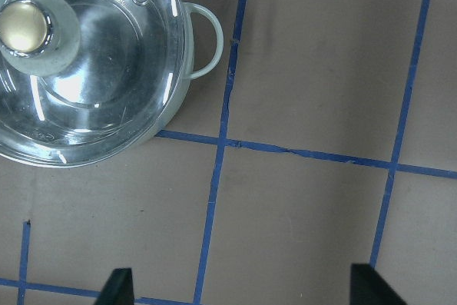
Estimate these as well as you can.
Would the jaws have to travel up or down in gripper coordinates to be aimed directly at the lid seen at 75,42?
up
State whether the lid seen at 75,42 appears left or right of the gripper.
left
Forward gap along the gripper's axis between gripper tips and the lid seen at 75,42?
14.9 centimetres
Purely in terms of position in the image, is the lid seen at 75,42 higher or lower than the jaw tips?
higher
